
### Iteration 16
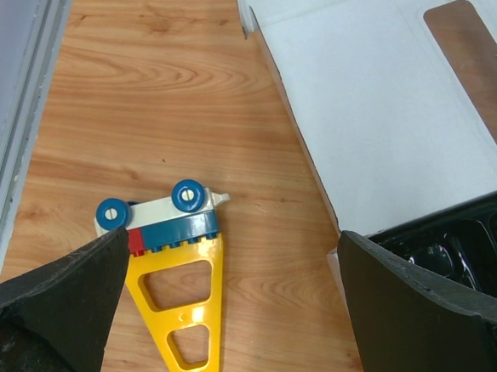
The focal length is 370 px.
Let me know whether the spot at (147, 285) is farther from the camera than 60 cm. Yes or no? No.

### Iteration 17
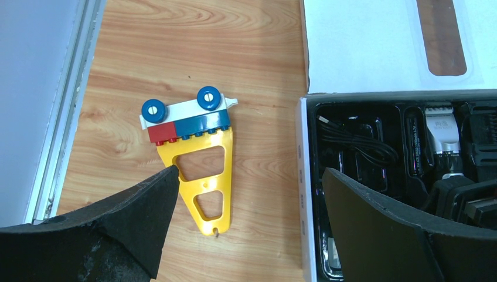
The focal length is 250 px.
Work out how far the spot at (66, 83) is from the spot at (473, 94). Approx. 54.8 cm.
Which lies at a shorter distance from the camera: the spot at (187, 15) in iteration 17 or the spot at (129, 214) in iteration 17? The spot at (129, 214) in iteration 17.
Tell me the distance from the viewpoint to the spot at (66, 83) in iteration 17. Approx. 38.0 cm.
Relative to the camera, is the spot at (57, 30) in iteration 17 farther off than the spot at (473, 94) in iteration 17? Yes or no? Yes.
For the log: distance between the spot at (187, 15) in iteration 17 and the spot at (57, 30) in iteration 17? Approx. 20.2 cm.
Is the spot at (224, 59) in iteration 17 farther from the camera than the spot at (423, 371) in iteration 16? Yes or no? Yes.
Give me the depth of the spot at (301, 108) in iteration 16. Approx. 31.0 cm.
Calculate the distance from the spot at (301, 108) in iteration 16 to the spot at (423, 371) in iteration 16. Approx. 25.0 cm.
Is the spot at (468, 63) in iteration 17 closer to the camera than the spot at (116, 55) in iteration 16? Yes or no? Yes.
